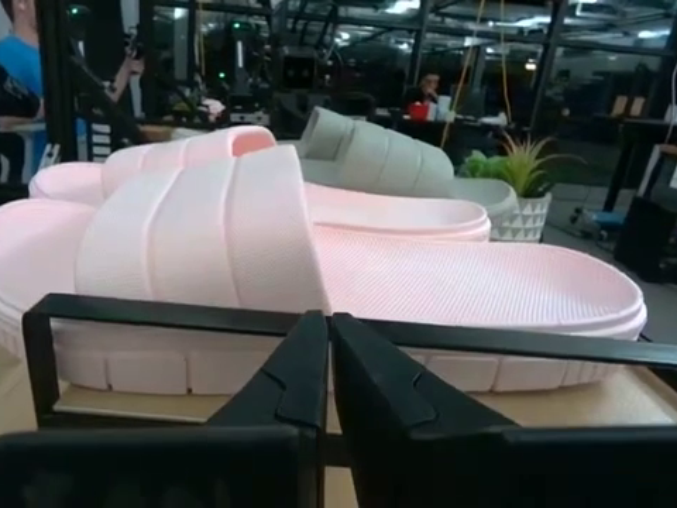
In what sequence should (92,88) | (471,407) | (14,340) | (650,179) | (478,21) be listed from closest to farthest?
1. (471,407)
2. (14,340)
3. (92,88)
4. (650,179)
5. (478,21)

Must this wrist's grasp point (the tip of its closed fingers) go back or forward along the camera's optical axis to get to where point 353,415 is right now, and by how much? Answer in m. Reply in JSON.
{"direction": "back", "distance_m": 0.021}

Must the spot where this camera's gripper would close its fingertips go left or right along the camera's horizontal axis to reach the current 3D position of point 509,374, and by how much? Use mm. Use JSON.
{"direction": "right", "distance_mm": 54}

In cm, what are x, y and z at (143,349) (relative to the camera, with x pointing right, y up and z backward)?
(-5.5, -2.7, -12.5)

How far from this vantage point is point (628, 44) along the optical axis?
4414 mm

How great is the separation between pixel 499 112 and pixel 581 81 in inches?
29.83

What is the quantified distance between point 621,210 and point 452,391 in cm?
489.5

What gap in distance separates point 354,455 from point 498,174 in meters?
0.57

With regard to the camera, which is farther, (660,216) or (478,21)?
(478,21)

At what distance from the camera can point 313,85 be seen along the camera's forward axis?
568mm

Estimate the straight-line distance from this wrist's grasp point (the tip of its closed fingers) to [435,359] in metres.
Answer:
0.05

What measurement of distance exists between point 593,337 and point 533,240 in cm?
50.1

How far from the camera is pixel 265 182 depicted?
0.14m

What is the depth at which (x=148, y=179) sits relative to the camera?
0.510 ft

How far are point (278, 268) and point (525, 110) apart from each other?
5.19 metres

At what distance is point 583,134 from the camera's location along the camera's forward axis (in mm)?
4619

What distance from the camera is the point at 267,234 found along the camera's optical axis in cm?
12.8

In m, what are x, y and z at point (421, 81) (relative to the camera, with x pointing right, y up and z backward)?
(0.815, 1.732, -4.679)

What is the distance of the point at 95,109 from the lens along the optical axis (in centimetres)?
67.5

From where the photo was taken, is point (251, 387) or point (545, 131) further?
point (545, 131)

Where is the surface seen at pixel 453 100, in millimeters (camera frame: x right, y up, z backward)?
(1123, 1513, -4645)

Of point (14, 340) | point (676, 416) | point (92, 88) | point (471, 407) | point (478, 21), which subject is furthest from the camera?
point (478, 21)

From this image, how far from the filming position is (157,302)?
0.12m

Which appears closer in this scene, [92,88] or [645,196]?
[92,88]

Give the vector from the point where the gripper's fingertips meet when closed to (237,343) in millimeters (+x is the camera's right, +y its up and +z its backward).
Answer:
(-29, -8, -19)

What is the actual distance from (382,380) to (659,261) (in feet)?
12.48

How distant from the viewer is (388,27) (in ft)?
14.78
